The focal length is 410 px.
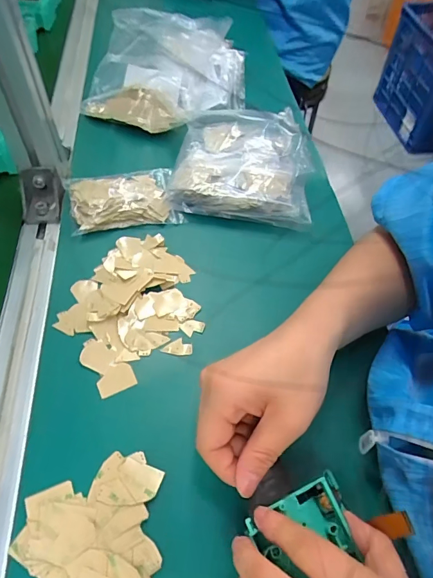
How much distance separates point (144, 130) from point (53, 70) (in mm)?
295

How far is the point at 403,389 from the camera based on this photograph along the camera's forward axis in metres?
0.29

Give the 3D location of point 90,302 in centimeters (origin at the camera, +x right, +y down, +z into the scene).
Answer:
(-11.1, 1.2, 36.0)

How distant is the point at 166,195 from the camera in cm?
43.9

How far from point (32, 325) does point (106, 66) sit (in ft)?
1.18

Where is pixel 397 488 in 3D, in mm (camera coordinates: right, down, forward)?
(115, 126, 257)

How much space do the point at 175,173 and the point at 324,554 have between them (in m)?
0.37

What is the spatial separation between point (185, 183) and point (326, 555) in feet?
1.14

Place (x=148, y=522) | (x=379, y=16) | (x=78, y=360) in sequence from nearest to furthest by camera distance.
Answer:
(x=148, y=522) < (x=78, y=360) < (x=379, y=16)

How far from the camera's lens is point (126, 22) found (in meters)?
0.47

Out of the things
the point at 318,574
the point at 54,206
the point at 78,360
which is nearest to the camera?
the point at 318,574

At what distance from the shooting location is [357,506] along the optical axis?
0.968 feet

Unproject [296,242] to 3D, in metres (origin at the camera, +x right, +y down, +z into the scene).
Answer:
(0.083, -0.048, 0.422)

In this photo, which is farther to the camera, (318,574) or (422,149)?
(422,149)

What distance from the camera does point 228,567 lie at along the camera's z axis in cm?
26.3

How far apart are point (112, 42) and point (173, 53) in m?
0.07

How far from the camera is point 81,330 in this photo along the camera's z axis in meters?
0.35

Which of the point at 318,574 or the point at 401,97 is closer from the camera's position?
the point at 318,574

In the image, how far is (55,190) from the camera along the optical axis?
0.42m

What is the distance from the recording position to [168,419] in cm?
31.1

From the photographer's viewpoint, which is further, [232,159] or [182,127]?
[182,127]

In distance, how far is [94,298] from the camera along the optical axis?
1.187 feet

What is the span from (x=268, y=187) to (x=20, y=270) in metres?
0.26
